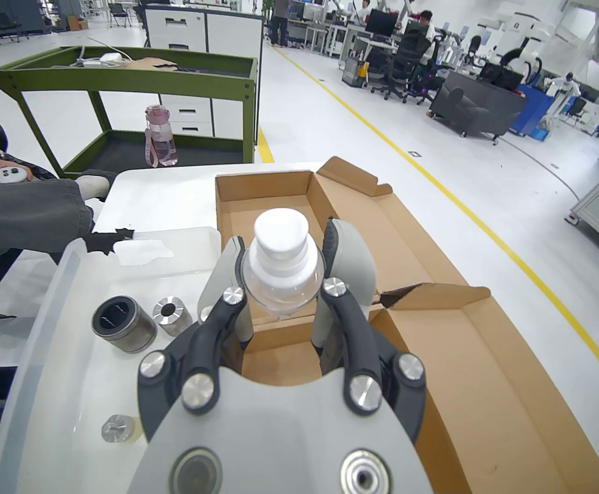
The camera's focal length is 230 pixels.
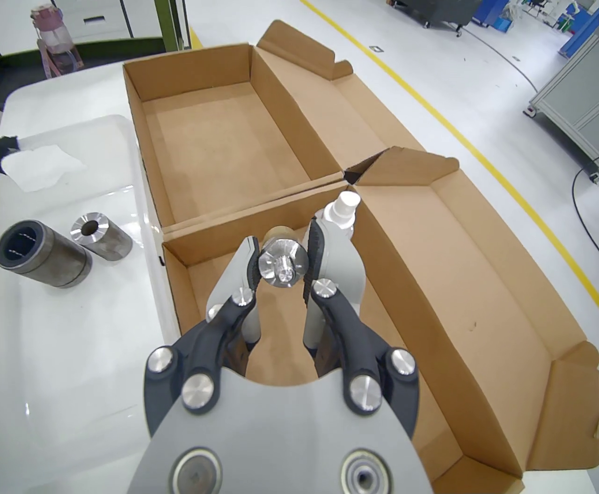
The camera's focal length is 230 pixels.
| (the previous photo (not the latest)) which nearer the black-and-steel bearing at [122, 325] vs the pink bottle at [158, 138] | The black-and-steel bearing |
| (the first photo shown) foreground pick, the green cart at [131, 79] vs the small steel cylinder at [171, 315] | The small steel cylinder |
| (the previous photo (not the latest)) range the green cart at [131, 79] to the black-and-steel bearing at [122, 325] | 61.6 centimetres |
